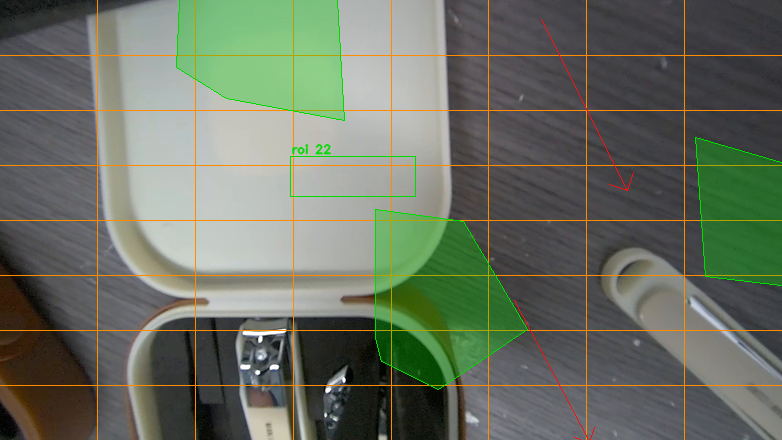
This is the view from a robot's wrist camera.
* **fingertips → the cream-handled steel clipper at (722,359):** 3.8 inches
